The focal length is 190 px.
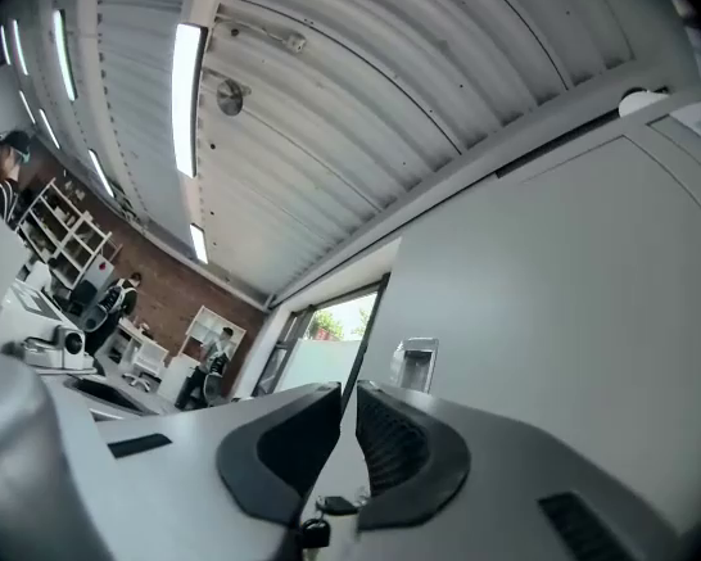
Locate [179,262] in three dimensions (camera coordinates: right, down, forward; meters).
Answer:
(-3.807, -0.438, 3.479)

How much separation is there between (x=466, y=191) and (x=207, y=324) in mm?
4615

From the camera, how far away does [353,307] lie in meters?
2.044

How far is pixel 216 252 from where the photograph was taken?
10.939 feet

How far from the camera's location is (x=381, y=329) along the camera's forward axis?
20.3 cm

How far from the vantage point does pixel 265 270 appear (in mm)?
3243

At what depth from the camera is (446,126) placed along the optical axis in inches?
34.03

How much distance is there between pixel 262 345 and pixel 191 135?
3249 millimetres

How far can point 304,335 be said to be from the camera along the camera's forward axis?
8.755ft

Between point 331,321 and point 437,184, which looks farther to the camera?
point 331,321

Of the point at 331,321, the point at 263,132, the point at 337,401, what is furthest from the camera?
the point at 331,321

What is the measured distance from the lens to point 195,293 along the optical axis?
352.6 cm

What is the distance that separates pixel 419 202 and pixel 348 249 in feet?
2.637

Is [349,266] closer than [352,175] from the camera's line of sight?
No

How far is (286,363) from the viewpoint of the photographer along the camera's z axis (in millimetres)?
2542

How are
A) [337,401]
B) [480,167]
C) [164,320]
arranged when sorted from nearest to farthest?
[337,401]
[480,167]
[164,320]

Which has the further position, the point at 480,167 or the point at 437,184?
the point at 437,184

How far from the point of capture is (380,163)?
3.937 ft

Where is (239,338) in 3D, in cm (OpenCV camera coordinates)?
(-239.3, 123.5, 374.0)

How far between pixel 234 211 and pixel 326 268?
1370 mm

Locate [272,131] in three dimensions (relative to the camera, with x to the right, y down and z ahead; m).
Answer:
(-0.557, -1.094, 1.172)

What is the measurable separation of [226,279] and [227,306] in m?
0.594

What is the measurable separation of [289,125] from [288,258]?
1.797 metres
